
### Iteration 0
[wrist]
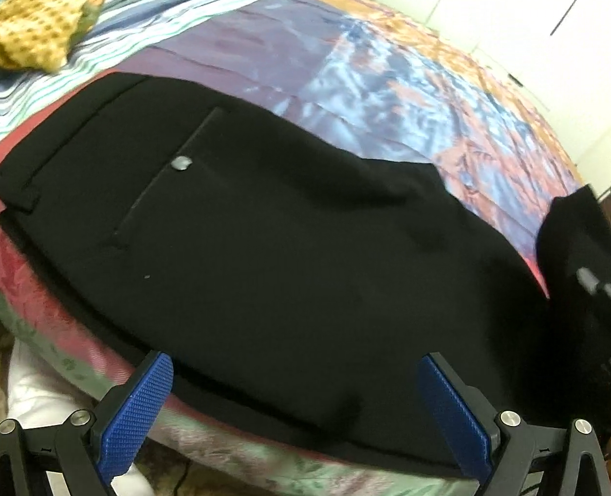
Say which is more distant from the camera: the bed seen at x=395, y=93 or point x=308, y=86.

The bed seen at x=395, y=93 is more distant.

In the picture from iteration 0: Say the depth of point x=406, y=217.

About 22.7 centimeters.

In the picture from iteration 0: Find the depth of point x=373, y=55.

Point x=373, y=55 sits about 47.4 centimeters away.


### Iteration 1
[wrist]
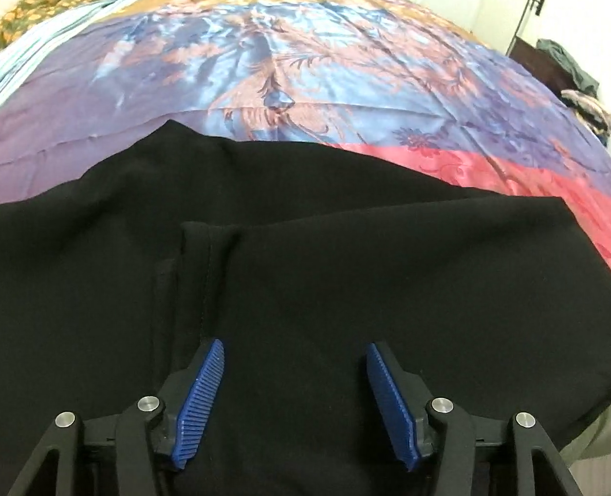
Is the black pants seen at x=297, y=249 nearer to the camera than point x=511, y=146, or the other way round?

The black pants seen at x=297, y=249 is nearer.

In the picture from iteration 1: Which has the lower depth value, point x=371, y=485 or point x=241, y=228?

Point x=371, y=485 sits closer.

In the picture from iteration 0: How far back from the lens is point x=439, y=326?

Looks like 18.2 centimeters.

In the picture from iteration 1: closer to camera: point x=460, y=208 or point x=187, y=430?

Point x=187, y=430 is nearer the lens.

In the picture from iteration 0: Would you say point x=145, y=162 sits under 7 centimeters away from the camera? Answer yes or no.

no

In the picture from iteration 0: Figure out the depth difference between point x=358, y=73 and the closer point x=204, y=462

by 25.5 centimeters

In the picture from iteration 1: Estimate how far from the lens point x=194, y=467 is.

8.5 centimeters.

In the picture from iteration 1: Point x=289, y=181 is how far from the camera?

It's 17.1 centimeters away.

